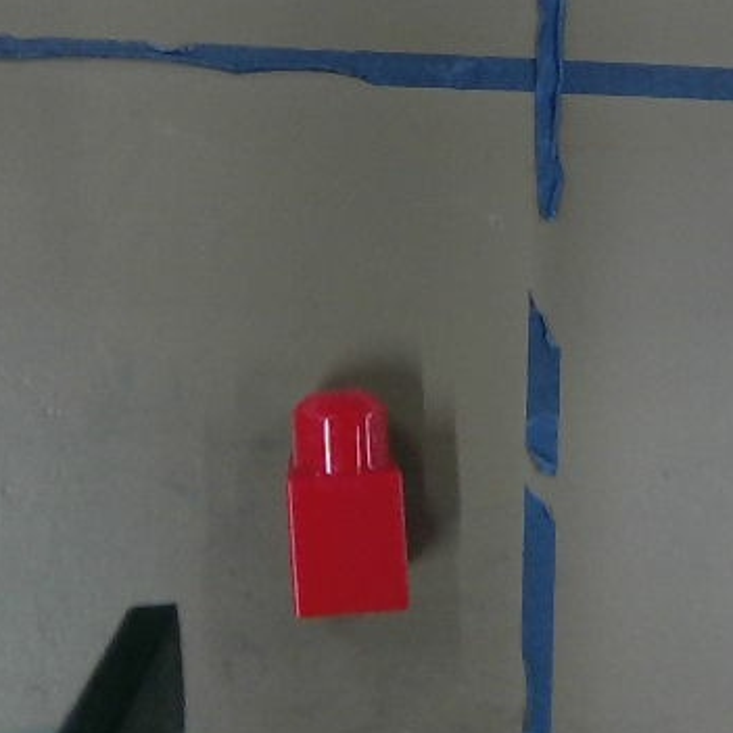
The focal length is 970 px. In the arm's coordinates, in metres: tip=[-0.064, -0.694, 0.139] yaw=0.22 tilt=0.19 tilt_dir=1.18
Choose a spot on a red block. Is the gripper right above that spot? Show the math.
Red block: at (343, 479)
Spot straight below the gripper: (400, 509)
Gap right in the image ≈ -0.015 m
Gap up in the image ≈ 0.008 m
Image right, in the arm's axes = (cos(yaw), sin(yaw)) = (cos(0.22), sin(0.22)) = (0.976, 0.218)
Image up, in the arm's axes = (-sin(yaw), cos(yaw)) = (-0.218, 0.976)
Move = gap right * image right + gap up * image up = -0.015 * (0.976, 0.218) + 0.008 * (-0.218, 0.976) = (-0.016, 0.005) m
Target = tip + move = (-0.064, -0.694) + (-0.016, 0.005) = (-0.080, -0.689) m
Length of the move = sqrt((-0.016)^2 + 0.005^2) = 0.017 m
Lined up (within 0.02 m)? 0.017 < 0.02, so yes
